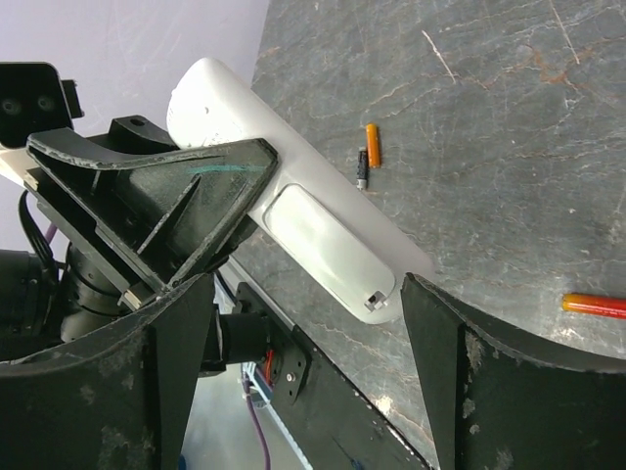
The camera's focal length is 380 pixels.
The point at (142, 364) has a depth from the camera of 8.8 cm.
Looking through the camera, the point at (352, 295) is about 15.8 cm away.
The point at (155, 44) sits 58.5 cm from the camera.
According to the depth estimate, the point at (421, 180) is 33.0 cm from the camera.
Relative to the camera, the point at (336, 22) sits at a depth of 44.6 cm.
